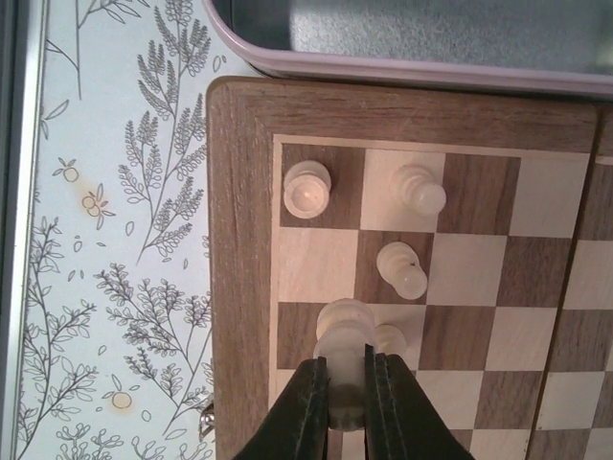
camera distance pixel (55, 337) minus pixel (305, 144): 4.7 cm
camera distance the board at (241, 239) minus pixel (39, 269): -2.9 cm
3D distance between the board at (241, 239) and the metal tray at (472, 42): 11.9 cm
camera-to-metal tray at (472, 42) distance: 15.7 cm
